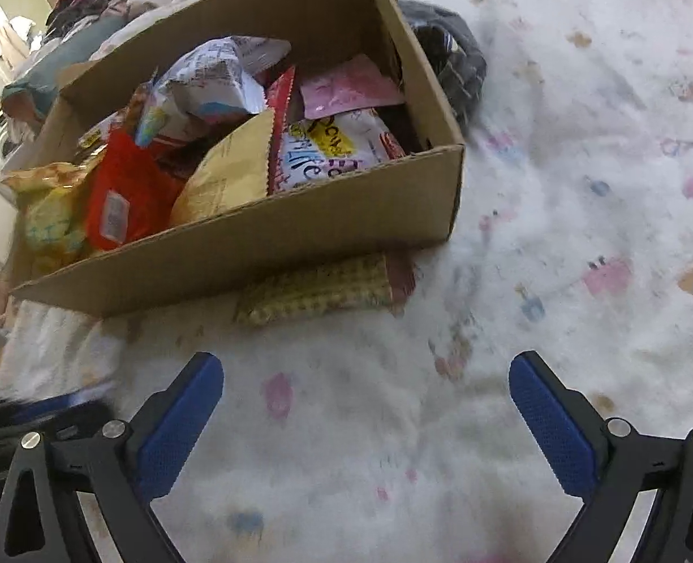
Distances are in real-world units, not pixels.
I'm wondering how far point x=265, y=209 is from point x=357, y=406. A rough figure will do.
Answer: roughly 9 cm
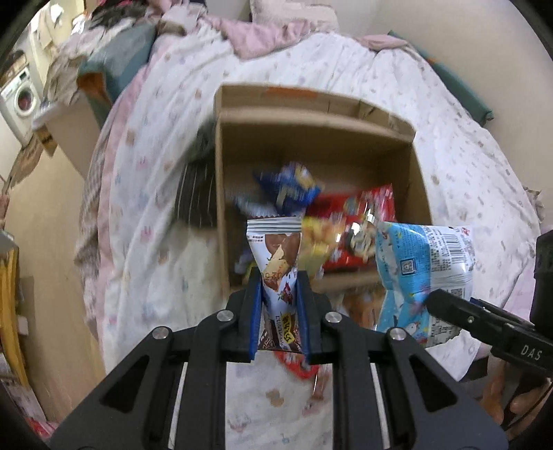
I'm wondering how far point x=426, y=198 is from point x=380, y=342. A rough figure will do.
Answer: roughly 27 cm
